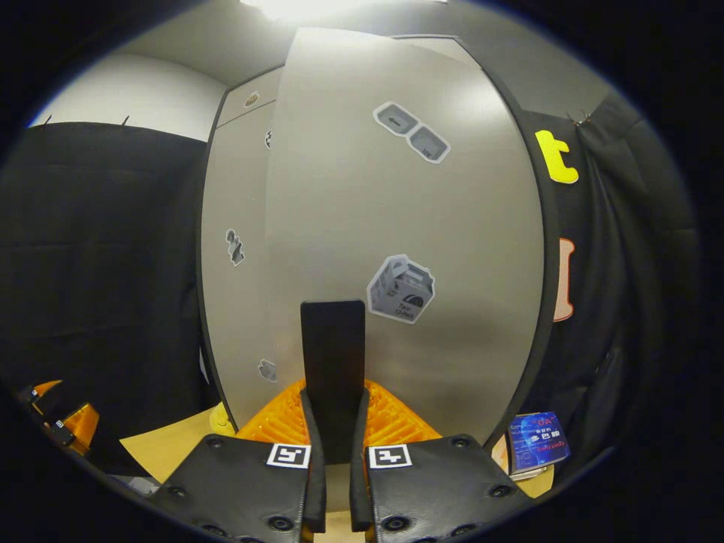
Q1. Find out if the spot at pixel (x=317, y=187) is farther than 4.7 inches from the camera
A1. Yes

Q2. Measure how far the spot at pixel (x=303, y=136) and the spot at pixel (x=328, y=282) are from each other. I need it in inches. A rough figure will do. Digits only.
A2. 5

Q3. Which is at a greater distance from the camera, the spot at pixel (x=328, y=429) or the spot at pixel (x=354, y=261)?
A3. spot at pixel (x=354, y=261)

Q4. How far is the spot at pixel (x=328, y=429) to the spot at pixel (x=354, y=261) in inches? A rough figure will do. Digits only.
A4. 5

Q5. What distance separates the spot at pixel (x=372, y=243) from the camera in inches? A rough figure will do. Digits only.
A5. 6

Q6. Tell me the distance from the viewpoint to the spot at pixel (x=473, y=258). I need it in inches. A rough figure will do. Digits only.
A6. 5

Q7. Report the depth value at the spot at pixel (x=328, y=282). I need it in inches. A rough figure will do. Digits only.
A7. 6

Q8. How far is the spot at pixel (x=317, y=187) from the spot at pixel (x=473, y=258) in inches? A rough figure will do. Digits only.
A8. 5

